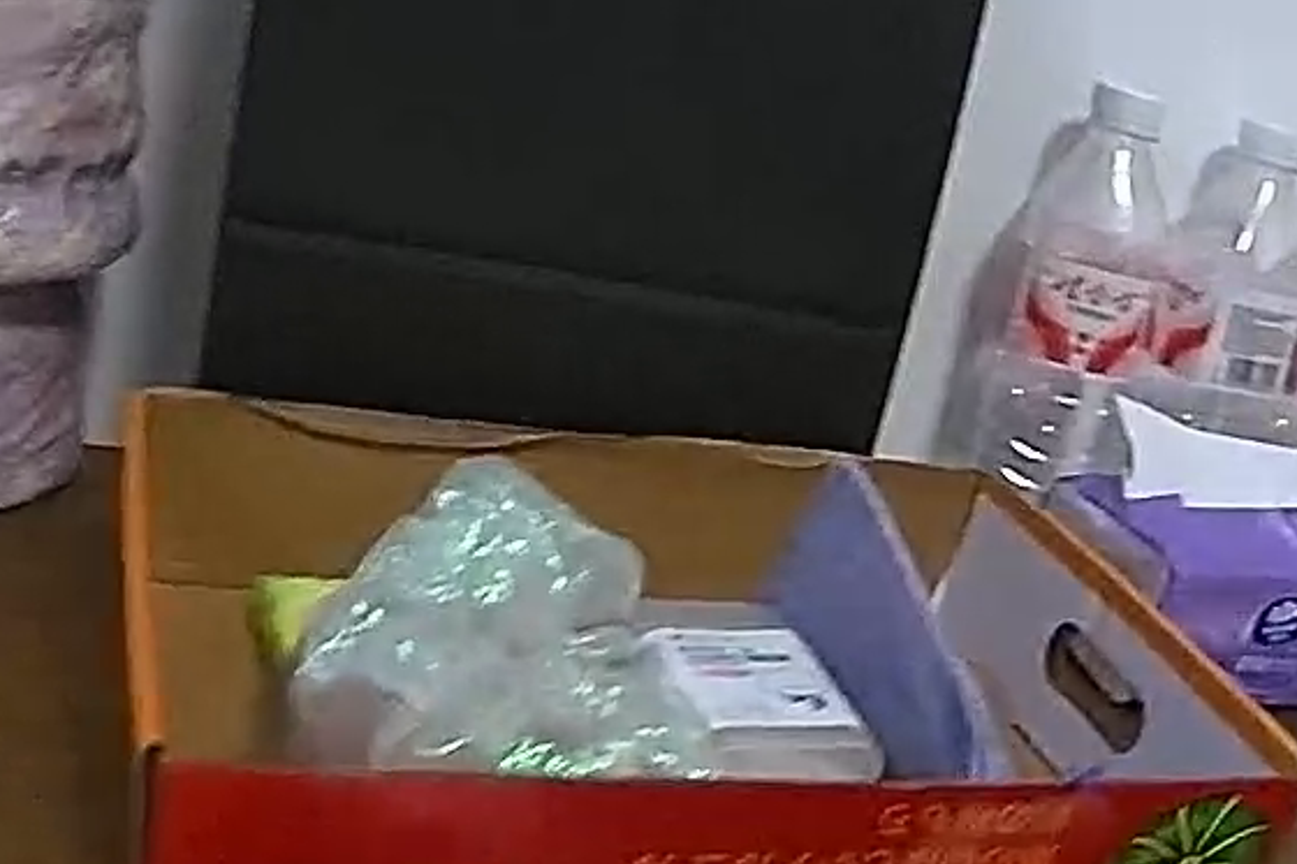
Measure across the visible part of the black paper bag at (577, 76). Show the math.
Actual span ≈ 24.9 cm
Edge pixels: (253, 14), (949, 148)
Apparent span = √((949 − 253)² + (148 − 14)²) = 709 px
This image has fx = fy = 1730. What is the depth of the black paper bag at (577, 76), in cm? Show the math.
Depth = focal length × actual span ÷ apparent span = 1730 × 24.9 ÷ 709 = 60.8 cm
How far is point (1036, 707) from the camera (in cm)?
60.6
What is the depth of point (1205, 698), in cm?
52.2
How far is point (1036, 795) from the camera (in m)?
0.44
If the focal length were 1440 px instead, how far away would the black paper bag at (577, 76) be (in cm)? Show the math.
Depth = focal length × actual span ÷ apparent span = 1440 × 24.9 ÷ 709 = 50.6 cm
